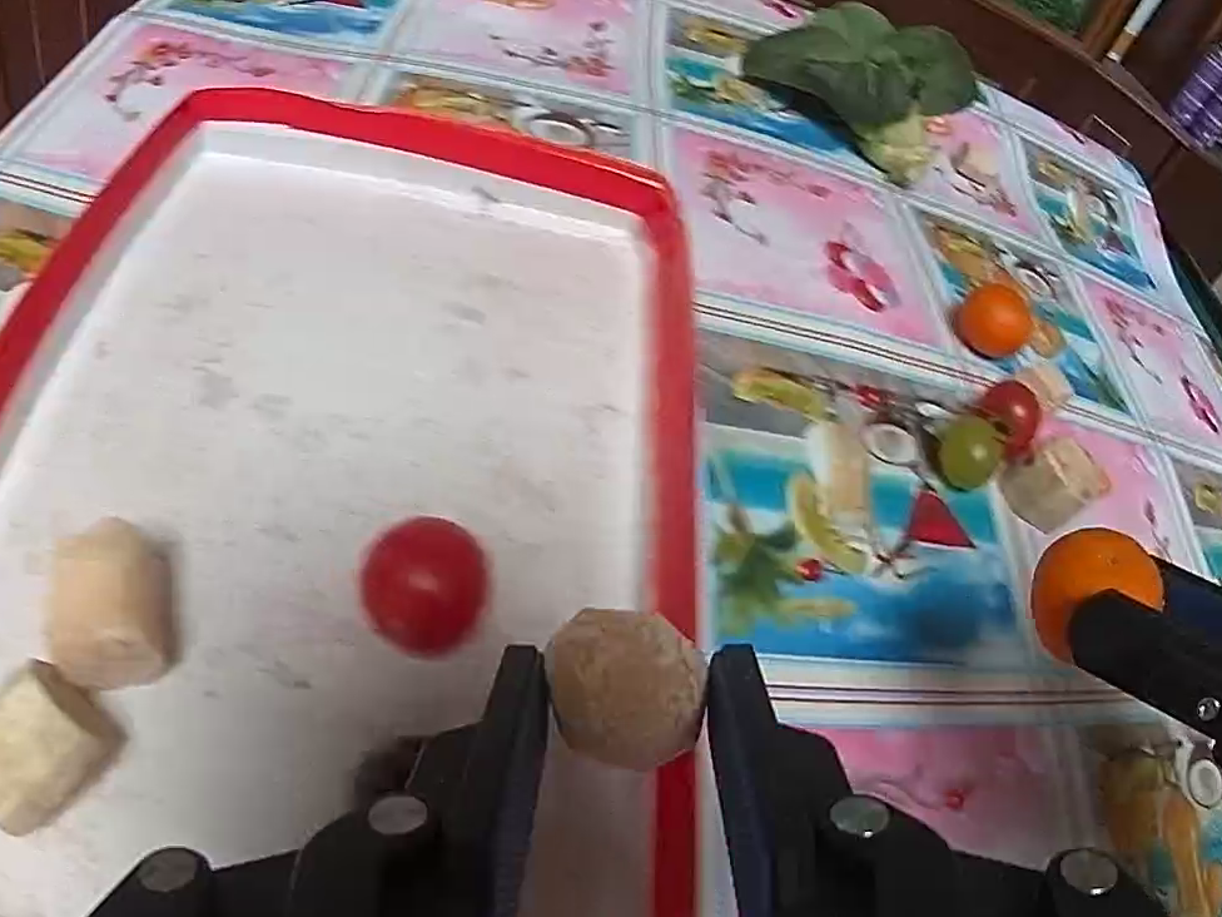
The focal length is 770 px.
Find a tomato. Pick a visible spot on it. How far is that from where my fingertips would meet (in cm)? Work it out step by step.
Where the fingertips would meet: at (622, 670), depth ≈ 13.1 cm
Tomato: at (426, 585), depth ≈ 16.6 cm
Ahead = object depth - fingertip depth = 16.6 - 13.1 = 3.5 cm
Right of the fingertips ≈ -4.4 cm
Down from the fingertips ≈ -0.9 cm
Straight-line distance = √(ahead² + right² + down²) = √(3.5² + (-4.4)² + (-0.9)²) = 5.7 cm
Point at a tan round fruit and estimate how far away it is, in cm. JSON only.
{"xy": [626, 685], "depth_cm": 11.0}
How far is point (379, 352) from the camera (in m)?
0.23
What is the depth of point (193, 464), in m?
0.19
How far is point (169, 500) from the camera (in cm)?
18.2
